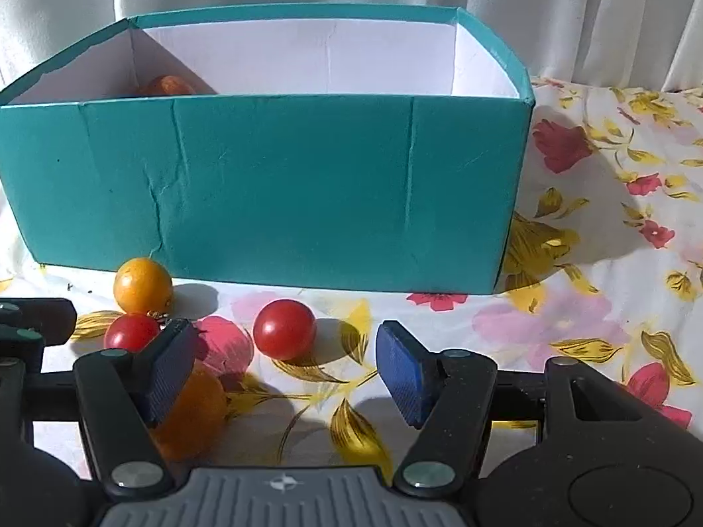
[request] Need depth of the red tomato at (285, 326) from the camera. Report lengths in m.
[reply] The depth is 0.216 m.
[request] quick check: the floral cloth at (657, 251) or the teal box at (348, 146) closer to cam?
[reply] The teal box is closer to the camera.
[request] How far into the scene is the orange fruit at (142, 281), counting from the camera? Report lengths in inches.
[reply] Its depth is about 9.4 in.
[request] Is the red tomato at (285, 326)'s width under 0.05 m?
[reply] yes
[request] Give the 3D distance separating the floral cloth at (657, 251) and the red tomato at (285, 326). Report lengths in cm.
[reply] Roughly 25.1 cm in a straight line.
